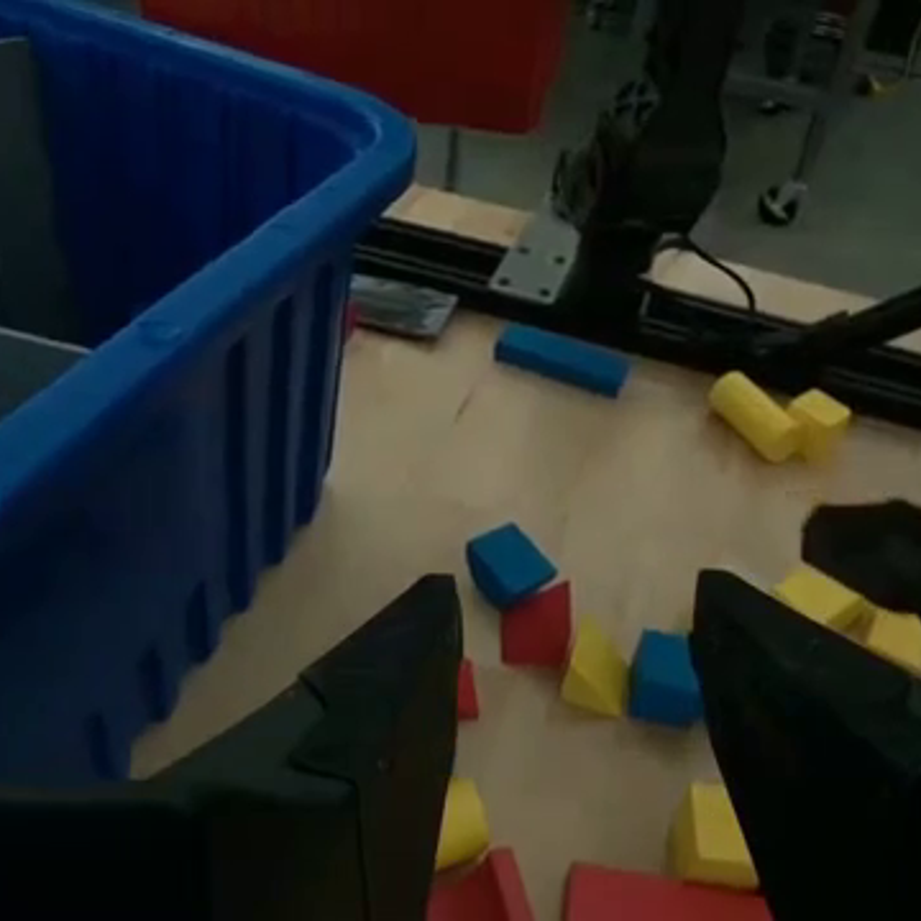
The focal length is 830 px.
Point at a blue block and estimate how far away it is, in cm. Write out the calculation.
Pixel: (535, 349)
Opposite edges: (498, 337), (625, 379)
Apparent size = sqrt((625 - 498)**2 + (379 - 337)**2) = 134 px
Real size ~ 9.2 cm
Distance = focal length * real size / apparent size = 830 * 9.2 / 134 = 57.0 cm
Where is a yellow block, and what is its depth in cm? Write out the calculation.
Pixel: (740, 400)
Opposite edges: (718, 381), (792, 451)
Apparent size = sqrt((792 - 718)**2 + (451 - 381)**2) = 102 px
Real size ~ 6.7 cm
Distance = focal length * real size / apparent size = 830 * 6.7 / 102 = 54.5 cm
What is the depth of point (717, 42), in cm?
46.8
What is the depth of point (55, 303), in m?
0.433
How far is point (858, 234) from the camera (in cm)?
256.9
